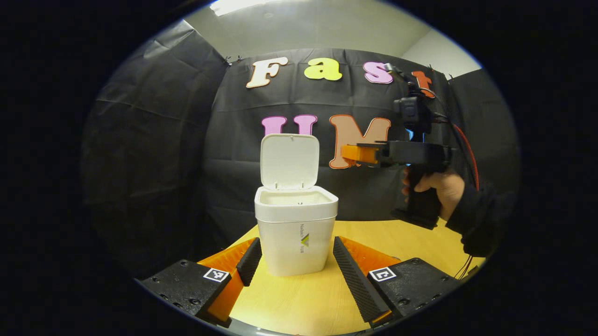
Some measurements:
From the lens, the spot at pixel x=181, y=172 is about 25.2 in away.
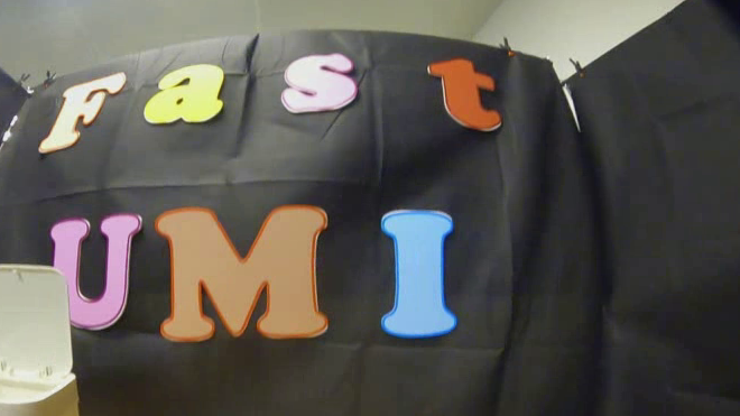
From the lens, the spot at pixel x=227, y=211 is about 29.8 in away.
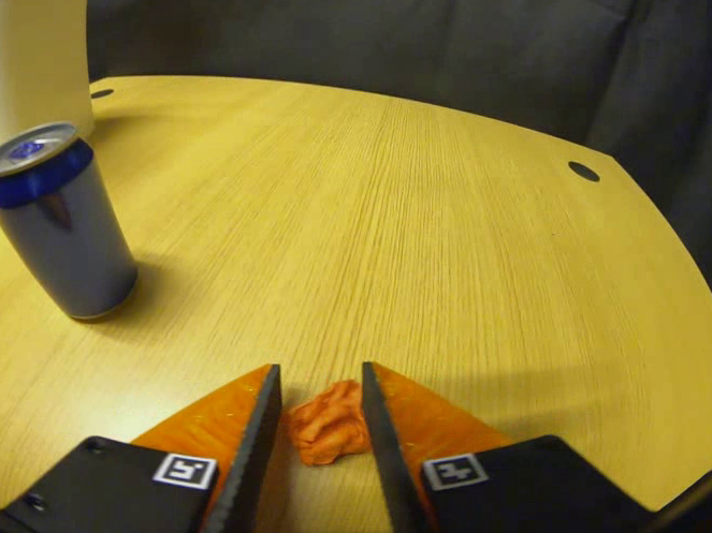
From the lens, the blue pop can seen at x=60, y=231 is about 4.5 in away.
